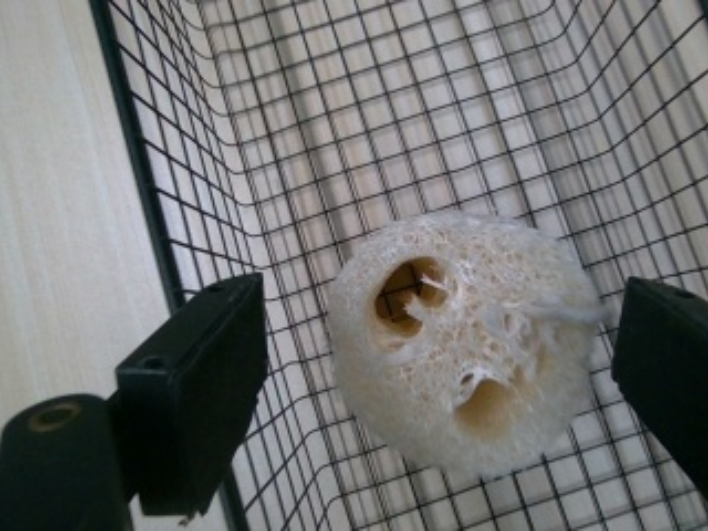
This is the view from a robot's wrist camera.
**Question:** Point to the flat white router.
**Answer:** I can't see the flat white router here.

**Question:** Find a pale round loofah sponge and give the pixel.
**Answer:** [461, 341]

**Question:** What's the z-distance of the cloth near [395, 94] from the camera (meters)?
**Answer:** I don't see the cloth anywhere in the frame.

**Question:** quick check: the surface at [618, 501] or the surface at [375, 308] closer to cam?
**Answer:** Should be the surface at [375, 308].

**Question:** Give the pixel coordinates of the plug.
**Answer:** I'd need a view that shows the plug, and this one doesn't.

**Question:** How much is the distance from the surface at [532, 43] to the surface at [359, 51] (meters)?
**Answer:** Just about 0.072 m.

